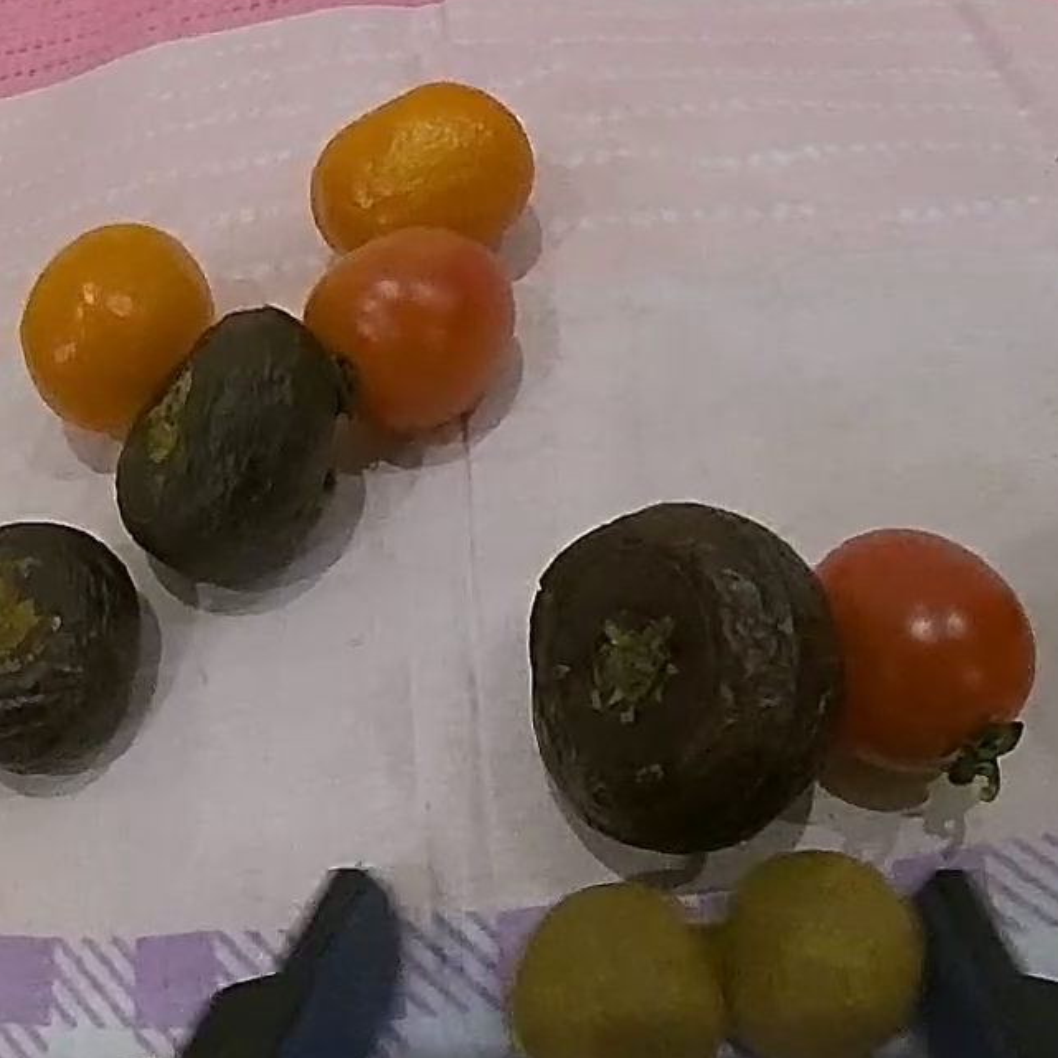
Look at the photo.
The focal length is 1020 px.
Width-wise, the large dark fruit located at (685, 680) comes in at 3.6 centimetres.
The camera is separated from the large dark fruit located at (685, 680) by 10.5 centimetres.
Looking through the camera, the red tomato located at (925, 647) is about 11.2 centimetres away.
